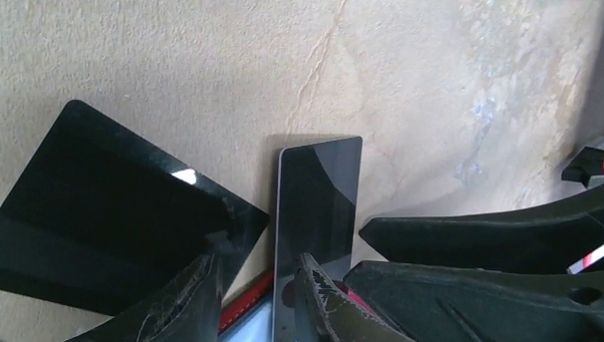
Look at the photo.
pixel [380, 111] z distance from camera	194 millimetres
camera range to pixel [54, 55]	101 millimetres
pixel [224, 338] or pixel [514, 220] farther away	pixel [514, 220]
